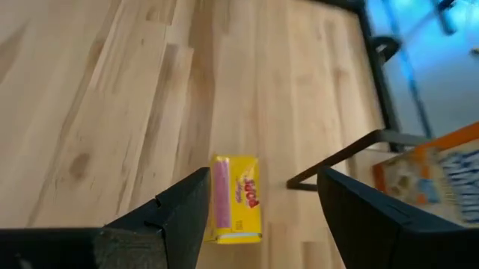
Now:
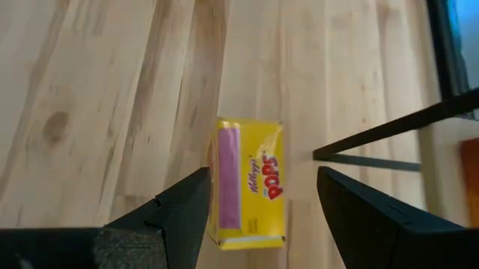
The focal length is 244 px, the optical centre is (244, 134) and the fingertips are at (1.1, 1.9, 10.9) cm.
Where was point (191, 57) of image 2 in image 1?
[188, 109]
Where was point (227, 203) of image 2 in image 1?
[221, 211]
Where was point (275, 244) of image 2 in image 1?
[255, 240]
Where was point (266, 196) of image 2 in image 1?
[248, 205]
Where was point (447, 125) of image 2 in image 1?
[364, 155]
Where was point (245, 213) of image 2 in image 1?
[233, 217]
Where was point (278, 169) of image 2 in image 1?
[255, 188]
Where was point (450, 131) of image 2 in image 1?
[366, 160]
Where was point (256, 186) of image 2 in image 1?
[240, 199]
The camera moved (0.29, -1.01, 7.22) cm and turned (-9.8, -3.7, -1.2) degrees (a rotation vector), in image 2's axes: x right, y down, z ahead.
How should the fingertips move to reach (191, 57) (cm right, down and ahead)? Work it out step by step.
Match in image 1: (188, 109)
Lens distortion: small
Without the rotation = (188, 109) rotated by (9.8, 3.7, 1.2) degrees = (204, 65)
Parallax in x = 204 - 191 = 13 px
Pixels from centre = 204 - 244 = -40 px
Depth = (focal length × move right - pixels from centre × move ahead) / parallax = (244 × 0.29 - (-40) × 7.22) / 13 = (70.76 - (-288.8)) / 13 = 359.56 / 13 = 27.7 cm
Right of the camera ≈ -6.0 cm
Down from the camera ≈ -8.9 cm
From the fingertips = (right, down, depth) - fingertips = (-6.0, -8.9, 27.7) - (1.1, 1.9, 10.9) = (-7.1, -10.8, 16.8) cm
Would the fingertips close on that exact spot? no
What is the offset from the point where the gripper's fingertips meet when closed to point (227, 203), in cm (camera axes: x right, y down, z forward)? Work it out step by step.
Match in image 1: (221, 211)
Lens distortion: small
Without the rotation = (221, 211) rotated by (9.8, 3.7, 1.2) degrees = (236, 167)
Parallax in y = 167 - 203 = -36 px
Pixels from centre = 167 - 134 = 33 px
Depth = (focal length × move down - pixels from centre × move ahead) / parallax = (244 × (-1.01) - 33 × 7.22) / (-36) = (-246.44 - 238.26) / (-36) = -484.7 / (-36) = 13.5 cm
Right of the camera = (x - centre x) × depth / focal length = (227 - 244) × 13.5 / 244 = -0.9 cm
Down from the camera = (y - centre y) × depth / focal length = (203 - 134) × 13.5 / 244 = 3.8 cm
From the fingertips = (right, down, depth) - fingertips = (-0.9, 3.8, 13.5) - (1.1, 1.9, 10.9) = (-2.0, 1.9, 2.6) cm
Would the fingertips close on that exact spot? no
